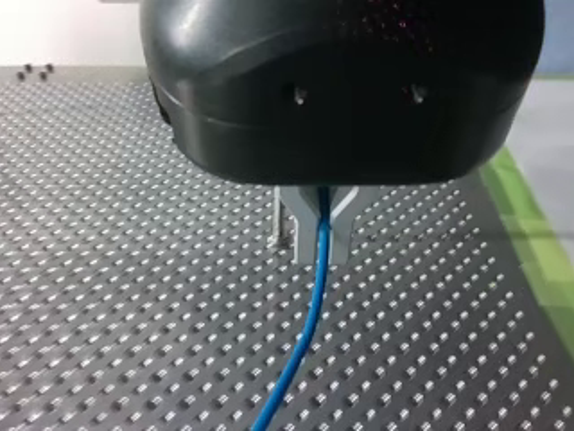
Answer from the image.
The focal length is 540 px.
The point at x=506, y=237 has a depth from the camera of 47 centimeters.
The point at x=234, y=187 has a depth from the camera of 53 centimeters.
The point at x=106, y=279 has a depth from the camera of 42 centimeters.
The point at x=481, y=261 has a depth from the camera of 44 centimeters.
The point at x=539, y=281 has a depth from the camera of 43 centimeters.
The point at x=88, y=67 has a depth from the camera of 77 centimeters.
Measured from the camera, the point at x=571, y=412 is 33 centimeters away.
